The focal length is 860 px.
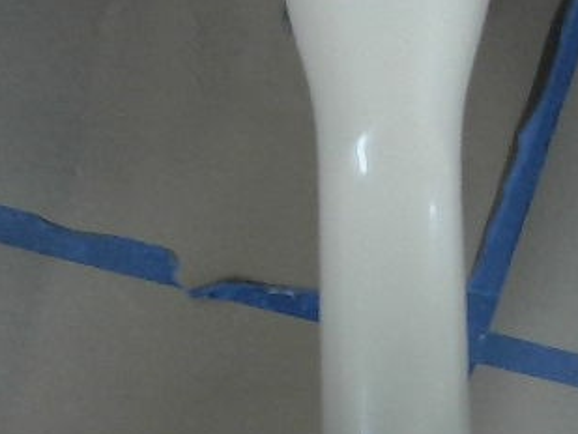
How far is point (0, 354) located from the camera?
237 mm

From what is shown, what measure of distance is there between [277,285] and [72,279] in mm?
55

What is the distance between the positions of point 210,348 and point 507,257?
8.6cm

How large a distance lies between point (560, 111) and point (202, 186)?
9.7 cm

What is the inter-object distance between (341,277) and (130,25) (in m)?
0.109

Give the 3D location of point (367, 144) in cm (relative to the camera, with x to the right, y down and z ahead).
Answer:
(1.3, -1.2, 14.1)

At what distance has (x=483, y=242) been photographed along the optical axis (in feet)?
0.776

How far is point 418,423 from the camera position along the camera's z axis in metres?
0.136

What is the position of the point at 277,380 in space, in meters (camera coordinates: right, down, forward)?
(-0.003, 0.046, 0.243)

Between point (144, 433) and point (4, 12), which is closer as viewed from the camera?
point (4, 12)

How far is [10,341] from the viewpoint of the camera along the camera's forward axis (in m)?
0.236

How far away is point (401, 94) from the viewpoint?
5.59 inches

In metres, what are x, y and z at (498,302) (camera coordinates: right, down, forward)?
(0.059, 0.024, 0.241)

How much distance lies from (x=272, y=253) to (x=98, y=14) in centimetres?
7.6

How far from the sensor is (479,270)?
0.239 m

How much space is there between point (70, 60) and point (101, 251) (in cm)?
5.0

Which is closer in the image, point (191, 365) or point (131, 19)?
point (131, 19)

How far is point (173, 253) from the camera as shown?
0.764 ft

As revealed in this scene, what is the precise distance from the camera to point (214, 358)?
24.0 cm

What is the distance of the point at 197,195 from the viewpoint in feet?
0.754
